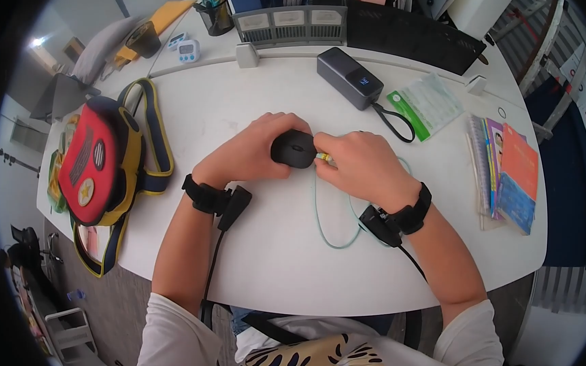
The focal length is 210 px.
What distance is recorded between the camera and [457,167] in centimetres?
31.4

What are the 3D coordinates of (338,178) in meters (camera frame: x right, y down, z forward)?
(0.057, -0.005, 0.261)

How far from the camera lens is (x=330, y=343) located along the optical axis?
0.280 meters

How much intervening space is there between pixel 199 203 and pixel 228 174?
0.184 ft

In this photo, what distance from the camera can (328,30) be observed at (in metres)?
0.364

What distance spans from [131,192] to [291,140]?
0.318 metres

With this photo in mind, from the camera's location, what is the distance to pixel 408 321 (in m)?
0.388

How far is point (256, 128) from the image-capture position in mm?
281

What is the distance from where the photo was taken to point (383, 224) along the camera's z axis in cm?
25.7

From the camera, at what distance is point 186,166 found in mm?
357

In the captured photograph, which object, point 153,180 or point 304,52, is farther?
point 304,52

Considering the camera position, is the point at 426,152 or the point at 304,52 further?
the point at 304,52

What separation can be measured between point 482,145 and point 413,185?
267mm

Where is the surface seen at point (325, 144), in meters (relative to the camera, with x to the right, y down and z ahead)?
(0.041, -0.049, 0.259)

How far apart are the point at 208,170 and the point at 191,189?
0.114ft

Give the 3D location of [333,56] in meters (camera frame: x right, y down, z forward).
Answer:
(0.072, -0.238, 0.334)

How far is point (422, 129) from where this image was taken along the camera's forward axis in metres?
0.333

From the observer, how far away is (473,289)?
0.648 ft

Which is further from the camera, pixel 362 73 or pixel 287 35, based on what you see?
pixel 287 35

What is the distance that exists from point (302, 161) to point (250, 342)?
0.437 meters

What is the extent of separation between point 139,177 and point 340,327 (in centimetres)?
52.6
